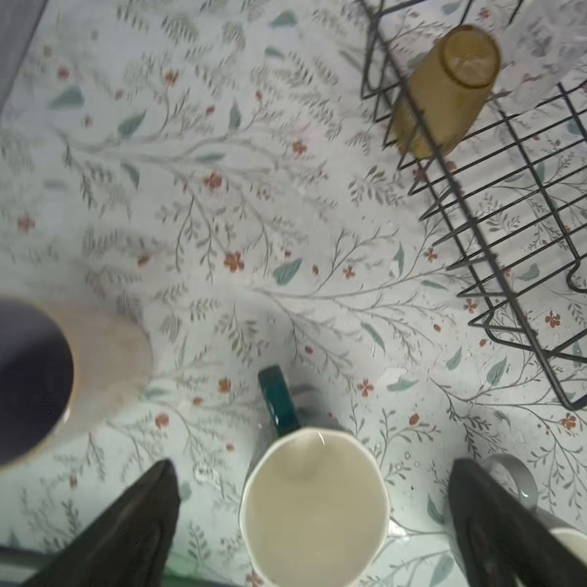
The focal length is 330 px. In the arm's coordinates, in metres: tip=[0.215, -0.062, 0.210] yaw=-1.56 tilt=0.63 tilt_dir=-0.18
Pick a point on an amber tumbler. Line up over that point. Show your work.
Amber tumbler: at (451, 80)
Where the gripper would land: (291, 386)
Error right in the picture: about 0.108 m
Error up in the picture: about 0.212 m
Picture right, in the arm's axes = (cos(yaw), sin(yaw)) = (cos(-1.56), sin(-1.56)) = (0.011, -1.000)
Picture up, in the arm's axes = (-sin(yaw), cos(yaw)) = (1.000, 0.011)
Move = error right * picture right + error up * picture up = 0.108 * (0.011, -1.000) + 0.212 * (1.000, 0.011) = (0.213, -0.106) m
New position = tip + move = (0.215, -0.062) + (0.213, -0.106) = (0.428, -0.168) m
Length of the move = sqrt(0.213^2 + (-0.106)^2) = 0.238 m
Lined up to begin with (within 0.02 m)? 0.238 >= 0.02, so no
